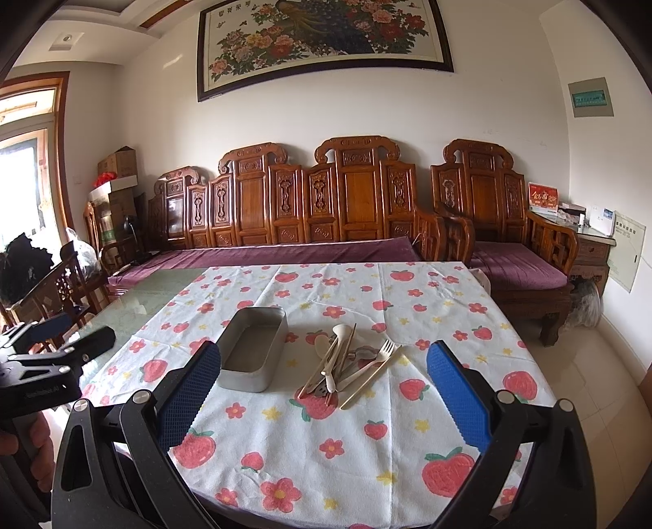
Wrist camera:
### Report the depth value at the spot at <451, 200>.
1.36 m

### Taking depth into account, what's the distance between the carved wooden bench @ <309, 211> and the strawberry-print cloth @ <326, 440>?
1.38 m

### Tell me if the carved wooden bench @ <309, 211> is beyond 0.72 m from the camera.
yep

